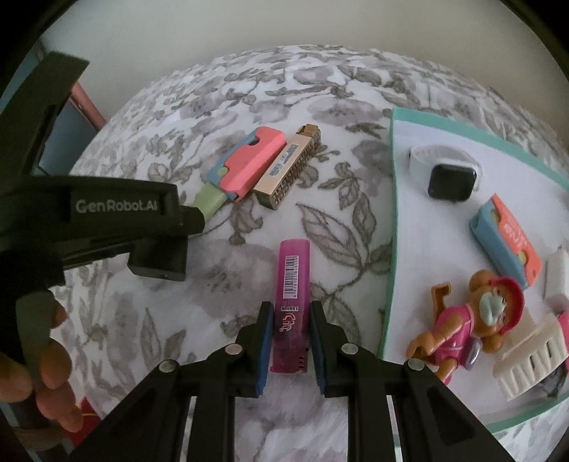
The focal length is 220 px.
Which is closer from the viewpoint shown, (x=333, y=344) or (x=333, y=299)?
(x=333, y=344)

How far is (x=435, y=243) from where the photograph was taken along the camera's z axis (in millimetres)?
123

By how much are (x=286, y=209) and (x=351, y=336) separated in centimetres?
9.8

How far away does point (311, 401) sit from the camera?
0.349 ft

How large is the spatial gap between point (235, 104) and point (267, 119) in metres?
0.08

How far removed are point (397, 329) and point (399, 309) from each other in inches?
0.48

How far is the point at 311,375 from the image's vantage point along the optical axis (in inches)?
4.43

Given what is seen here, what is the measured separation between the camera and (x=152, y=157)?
238 mm

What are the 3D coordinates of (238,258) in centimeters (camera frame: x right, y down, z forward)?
(-3.5, 0.6, 15.2)

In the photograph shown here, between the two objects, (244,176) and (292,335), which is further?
(244,176)

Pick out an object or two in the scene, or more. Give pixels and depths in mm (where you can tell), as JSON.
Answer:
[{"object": "teal-rimmed white tray", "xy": [424, 237], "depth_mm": 126}, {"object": "cream comb", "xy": [530, 362]}, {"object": "magenta lighter", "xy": [292, 305], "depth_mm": 113}, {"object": "white-strapped watch", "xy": [450, 177], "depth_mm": 112}]

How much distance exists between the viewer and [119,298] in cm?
16.2

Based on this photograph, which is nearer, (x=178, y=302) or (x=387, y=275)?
(x=387, y=275)

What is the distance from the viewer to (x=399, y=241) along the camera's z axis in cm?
12.9

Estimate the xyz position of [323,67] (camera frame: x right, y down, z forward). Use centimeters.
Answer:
(4.8, -25.2, 22.1)

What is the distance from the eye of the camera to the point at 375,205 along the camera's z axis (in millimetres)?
146

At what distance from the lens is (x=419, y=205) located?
5.29 inches

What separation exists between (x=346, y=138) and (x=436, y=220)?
0.348 ft
